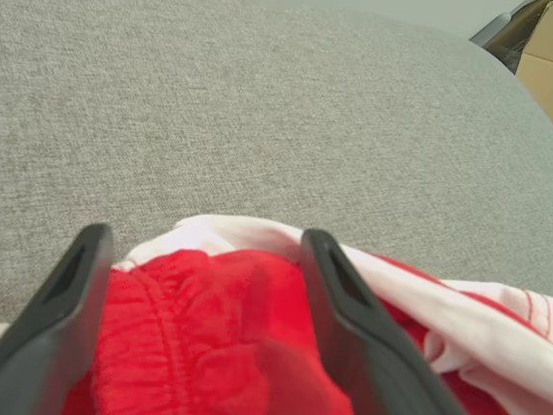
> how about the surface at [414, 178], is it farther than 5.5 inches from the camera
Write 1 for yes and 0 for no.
1
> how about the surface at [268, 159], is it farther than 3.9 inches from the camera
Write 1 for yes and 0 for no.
1
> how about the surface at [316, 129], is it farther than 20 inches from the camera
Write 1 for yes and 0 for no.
0
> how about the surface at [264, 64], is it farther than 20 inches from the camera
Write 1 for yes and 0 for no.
0
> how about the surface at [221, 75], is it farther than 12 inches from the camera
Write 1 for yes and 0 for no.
0
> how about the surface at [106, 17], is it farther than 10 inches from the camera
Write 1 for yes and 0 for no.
0
